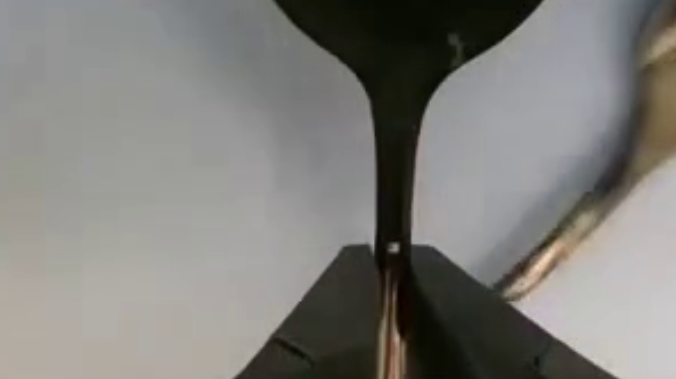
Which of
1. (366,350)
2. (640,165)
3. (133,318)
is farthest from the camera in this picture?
(133,318)

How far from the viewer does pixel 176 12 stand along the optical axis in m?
0.12

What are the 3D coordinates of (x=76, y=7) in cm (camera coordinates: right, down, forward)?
(-4.1, -2.9, 11.7)

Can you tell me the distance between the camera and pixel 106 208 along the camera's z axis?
133 mm

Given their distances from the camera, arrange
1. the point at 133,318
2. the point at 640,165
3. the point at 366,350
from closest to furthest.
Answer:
the point at 366,350
the point at 640,165
the point at 133,318

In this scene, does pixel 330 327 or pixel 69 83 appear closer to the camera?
pixel 330 327

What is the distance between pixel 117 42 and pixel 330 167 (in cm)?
4.1

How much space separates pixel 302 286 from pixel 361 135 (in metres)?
0.03

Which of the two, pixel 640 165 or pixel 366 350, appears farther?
pixel 640 165

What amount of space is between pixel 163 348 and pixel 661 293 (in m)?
0.10

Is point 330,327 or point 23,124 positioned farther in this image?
point 23,124

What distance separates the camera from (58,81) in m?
0.12

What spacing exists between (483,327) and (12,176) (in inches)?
3.51

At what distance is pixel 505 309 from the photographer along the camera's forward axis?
0.09 metres

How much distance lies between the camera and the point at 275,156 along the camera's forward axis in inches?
5.09

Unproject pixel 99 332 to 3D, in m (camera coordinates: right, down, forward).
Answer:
(-0.046, 0.028, 0.145)

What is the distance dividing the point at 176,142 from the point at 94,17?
0.02m

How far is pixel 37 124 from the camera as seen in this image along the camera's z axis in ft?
0.41

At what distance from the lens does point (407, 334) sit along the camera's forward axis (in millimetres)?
97

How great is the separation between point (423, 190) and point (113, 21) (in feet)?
0.20

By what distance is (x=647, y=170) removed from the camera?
0.398 ft

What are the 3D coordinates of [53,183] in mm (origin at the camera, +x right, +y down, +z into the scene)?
(-50, -1, 131)

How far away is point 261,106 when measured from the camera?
12.5 cm
